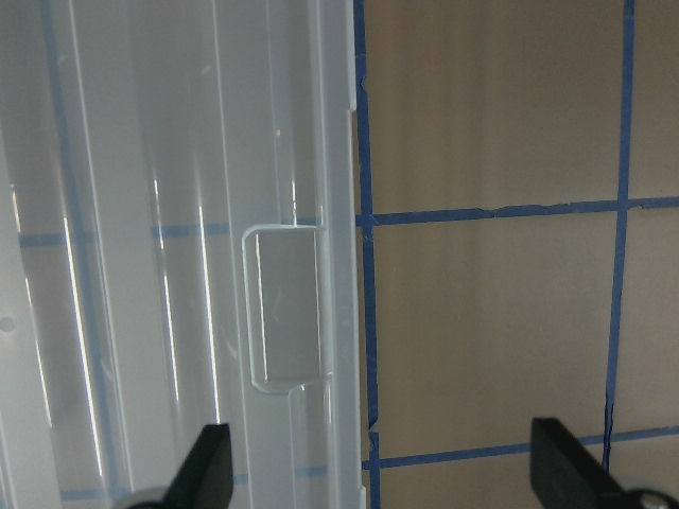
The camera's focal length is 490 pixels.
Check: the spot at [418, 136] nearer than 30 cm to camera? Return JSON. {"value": false}
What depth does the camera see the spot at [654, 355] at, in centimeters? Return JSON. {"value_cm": 49}
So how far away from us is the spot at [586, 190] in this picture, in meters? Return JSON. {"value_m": 0.45}
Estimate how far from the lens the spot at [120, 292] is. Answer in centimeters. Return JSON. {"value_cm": 42}
